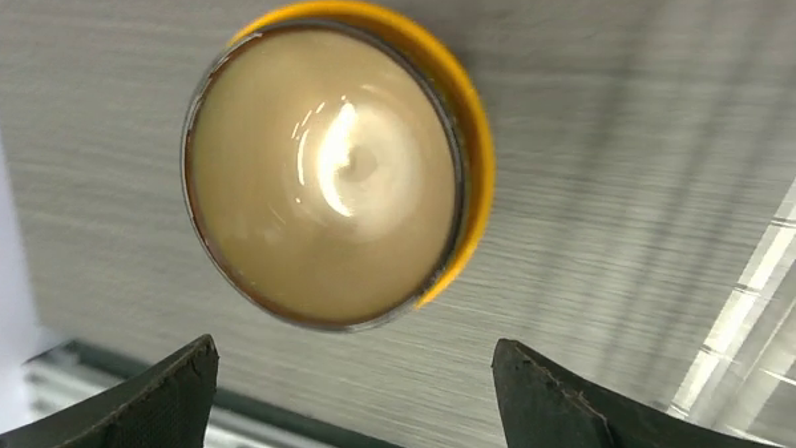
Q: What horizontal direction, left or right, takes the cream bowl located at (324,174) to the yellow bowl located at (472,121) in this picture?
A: right
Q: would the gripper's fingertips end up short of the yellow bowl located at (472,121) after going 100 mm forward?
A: No.
